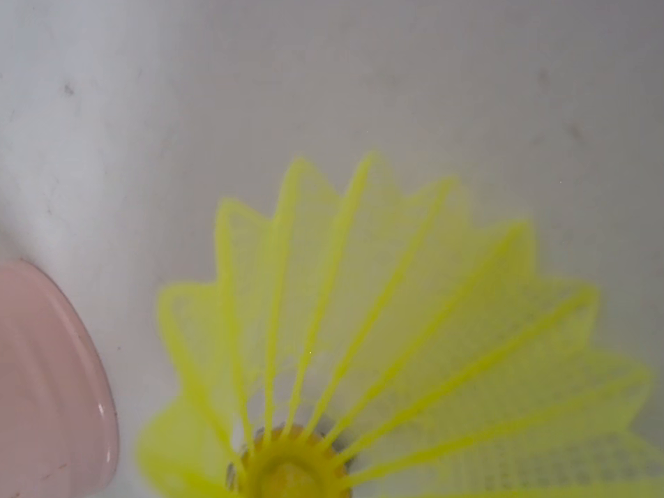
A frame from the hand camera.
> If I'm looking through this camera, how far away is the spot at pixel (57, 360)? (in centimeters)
13.2 cm or so.
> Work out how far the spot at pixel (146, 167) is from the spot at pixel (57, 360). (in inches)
Best guess: 2.6 in.
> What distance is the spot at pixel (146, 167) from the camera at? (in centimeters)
It's 11.1 cm away.
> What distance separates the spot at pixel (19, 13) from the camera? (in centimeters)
Depth: 12.4 cm.
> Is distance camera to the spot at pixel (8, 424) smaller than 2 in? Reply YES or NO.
NO
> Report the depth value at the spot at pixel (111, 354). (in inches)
5.4 in, roughly.
